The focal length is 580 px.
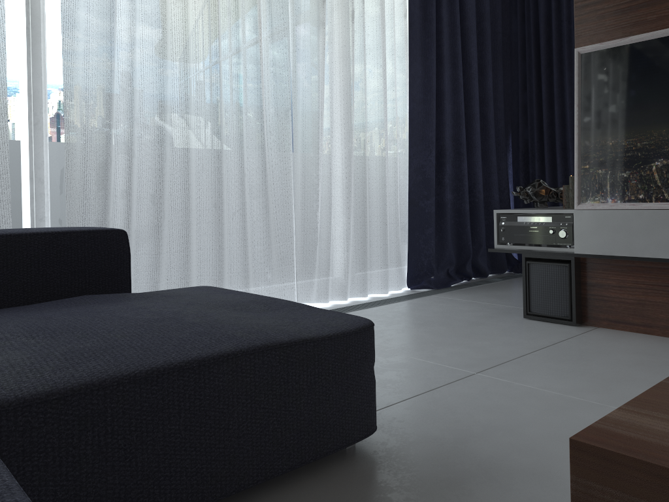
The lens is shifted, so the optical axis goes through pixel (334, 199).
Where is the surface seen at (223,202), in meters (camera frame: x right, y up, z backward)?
(-0.51, -0.01, -2.67)

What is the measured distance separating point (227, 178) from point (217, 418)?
5.95 feet

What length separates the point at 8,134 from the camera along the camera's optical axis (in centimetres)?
215

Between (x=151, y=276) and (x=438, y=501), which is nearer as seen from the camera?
(x=438, y=501)

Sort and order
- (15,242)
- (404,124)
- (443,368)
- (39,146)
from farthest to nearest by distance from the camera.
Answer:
(404,124)
(39,146)
(443,368)
(15,242)

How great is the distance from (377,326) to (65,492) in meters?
1.83

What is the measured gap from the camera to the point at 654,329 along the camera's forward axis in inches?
90.7

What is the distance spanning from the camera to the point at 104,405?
0.90 m

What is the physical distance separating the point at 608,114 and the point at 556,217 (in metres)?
0.51

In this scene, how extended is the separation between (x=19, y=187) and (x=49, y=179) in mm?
112

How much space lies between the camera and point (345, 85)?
10.6 feet

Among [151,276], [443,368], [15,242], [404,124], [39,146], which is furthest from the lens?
[404,124]

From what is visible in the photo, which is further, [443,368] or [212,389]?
[443,368]

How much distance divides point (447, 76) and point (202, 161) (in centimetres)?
191

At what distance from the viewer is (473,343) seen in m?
2.25

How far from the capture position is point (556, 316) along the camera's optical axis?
2555 millimetres

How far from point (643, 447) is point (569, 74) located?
3.88 metres

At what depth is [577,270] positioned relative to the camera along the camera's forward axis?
250cm

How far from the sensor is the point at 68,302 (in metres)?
1.47

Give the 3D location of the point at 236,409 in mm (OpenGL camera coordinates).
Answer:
(-181, -385, -1060)

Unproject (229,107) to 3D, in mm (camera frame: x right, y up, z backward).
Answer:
(-501, 439, -2757)

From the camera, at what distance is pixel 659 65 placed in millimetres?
2263

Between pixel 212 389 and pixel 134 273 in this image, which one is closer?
pixel 212 389
